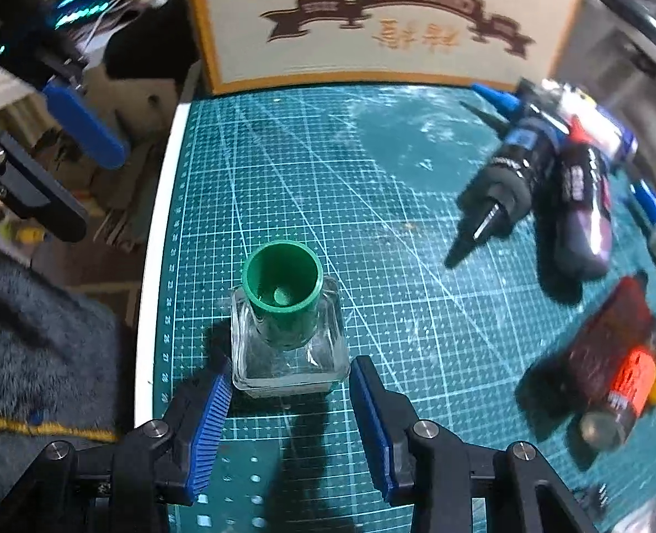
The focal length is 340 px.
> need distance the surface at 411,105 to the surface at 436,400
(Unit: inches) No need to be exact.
about 9 in
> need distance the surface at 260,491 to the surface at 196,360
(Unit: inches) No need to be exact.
about 3 in
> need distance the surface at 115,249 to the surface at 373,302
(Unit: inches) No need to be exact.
about 43 in
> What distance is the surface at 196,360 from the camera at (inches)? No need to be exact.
about 6 in
